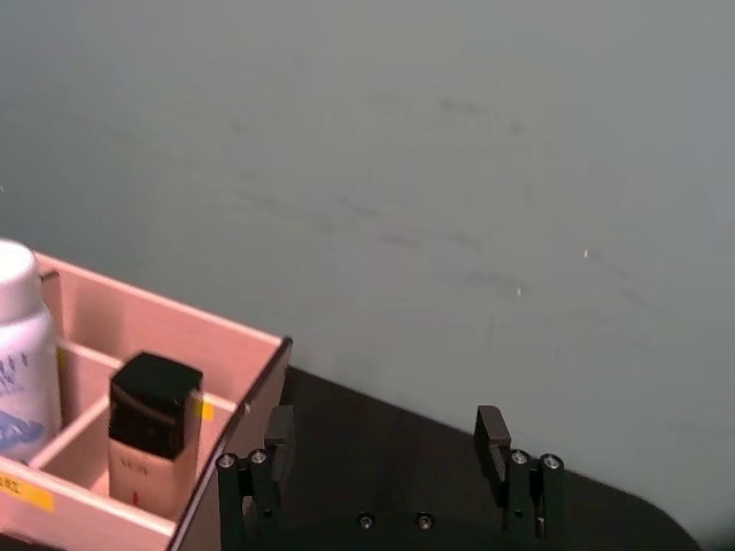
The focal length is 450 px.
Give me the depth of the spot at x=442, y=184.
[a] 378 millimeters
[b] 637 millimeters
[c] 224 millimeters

[a]

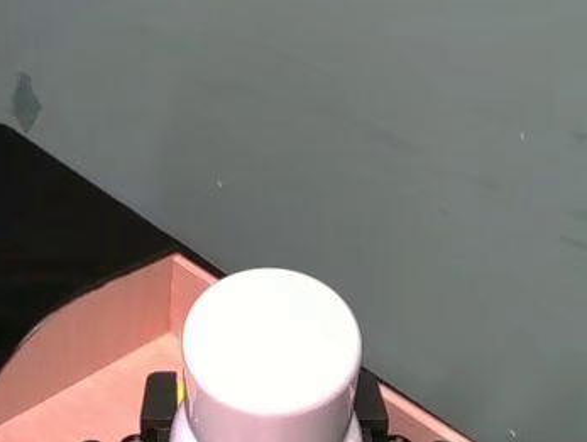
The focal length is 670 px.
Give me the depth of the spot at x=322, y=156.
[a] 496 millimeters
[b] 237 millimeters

[a]

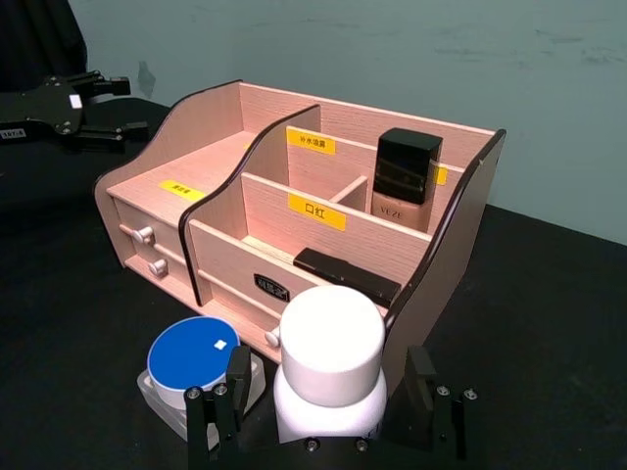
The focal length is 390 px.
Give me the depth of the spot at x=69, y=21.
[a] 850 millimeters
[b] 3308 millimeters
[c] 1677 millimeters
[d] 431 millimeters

[a]

